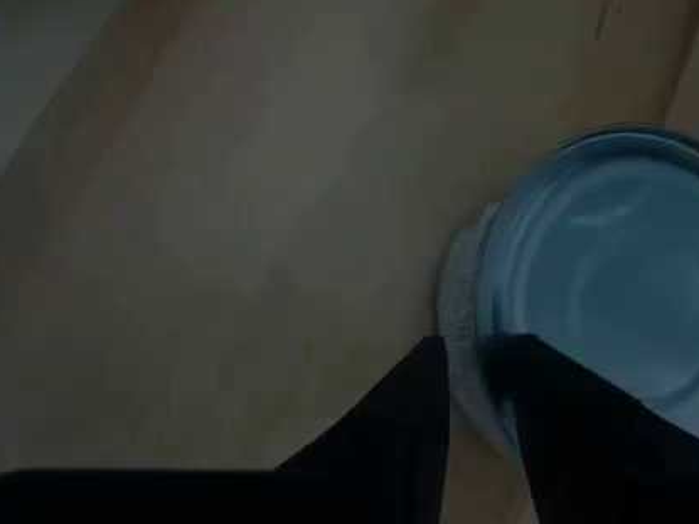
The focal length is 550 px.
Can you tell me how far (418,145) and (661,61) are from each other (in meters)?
0.083

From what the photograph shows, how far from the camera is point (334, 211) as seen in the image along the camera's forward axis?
0.135m

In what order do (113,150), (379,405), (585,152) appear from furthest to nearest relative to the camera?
(113,150)
(585,152)
(379,405)

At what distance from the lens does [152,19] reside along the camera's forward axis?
0.134 meters

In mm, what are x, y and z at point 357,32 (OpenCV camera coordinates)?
(3, -59, 141)

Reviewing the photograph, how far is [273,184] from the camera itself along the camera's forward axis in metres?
0.134

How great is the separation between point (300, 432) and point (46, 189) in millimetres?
77

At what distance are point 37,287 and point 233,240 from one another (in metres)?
0.041

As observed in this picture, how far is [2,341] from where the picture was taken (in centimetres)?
12.3

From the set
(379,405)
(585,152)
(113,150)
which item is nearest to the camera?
(379,405)

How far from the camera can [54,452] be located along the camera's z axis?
12.2 cm

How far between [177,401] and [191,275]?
0.028m

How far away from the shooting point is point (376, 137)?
0.139m

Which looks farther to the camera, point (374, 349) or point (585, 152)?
point (374, 349)

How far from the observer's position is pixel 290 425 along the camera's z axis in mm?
129

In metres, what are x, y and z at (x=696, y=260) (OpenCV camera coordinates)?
(0.076, 0.000, 0.110)

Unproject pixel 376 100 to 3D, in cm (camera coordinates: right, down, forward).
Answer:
(0.7, -4.1, 14.0)

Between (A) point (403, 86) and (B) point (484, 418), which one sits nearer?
(B) point (484, 418)

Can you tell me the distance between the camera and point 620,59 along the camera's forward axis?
151 millimetres

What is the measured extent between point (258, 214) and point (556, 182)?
6.9 centimetres

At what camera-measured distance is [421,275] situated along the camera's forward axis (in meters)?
0.137

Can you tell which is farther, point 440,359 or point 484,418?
point 484,418

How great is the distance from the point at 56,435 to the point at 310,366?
0.177 feet
